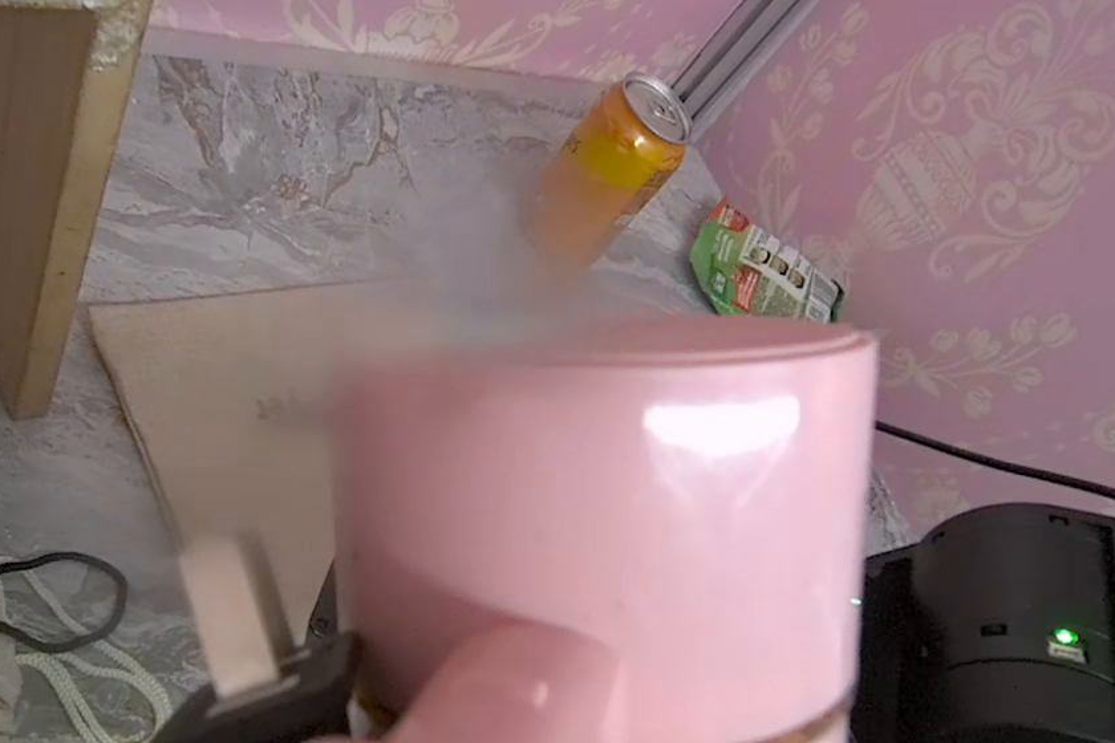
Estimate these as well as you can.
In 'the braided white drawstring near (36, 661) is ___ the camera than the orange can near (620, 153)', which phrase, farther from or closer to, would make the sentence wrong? farther from
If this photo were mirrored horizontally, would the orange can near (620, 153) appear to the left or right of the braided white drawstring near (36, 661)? left
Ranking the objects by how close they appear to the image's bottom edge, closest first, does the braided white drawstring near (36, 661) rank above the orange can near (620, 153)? yes
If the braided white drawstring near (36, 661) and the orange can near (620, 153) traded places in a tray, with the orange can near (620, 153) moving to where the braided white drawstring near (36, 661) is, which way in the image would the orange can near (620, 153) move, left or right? left
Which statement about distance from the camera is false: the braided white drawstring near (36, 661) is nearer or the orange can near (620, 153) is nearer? the orange can is nearer
